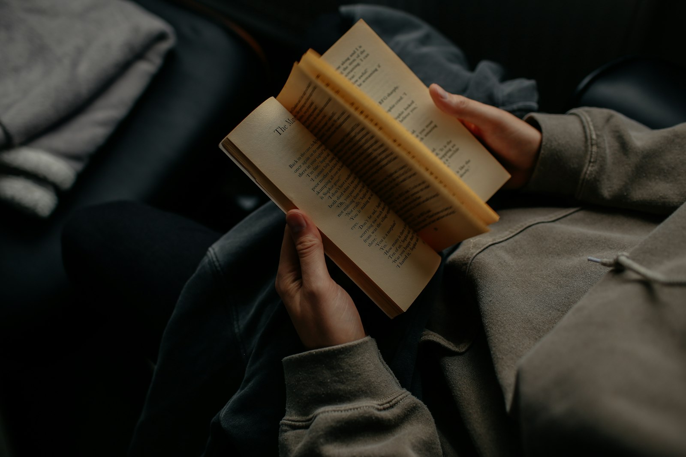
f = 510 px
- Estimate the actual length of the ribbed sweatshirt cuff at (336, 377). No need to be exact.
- ~3 inches
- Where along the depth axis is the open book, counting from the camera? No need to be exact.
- ~15 inches
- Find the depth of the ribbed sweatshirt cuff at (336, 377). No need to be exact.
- ~16 inches
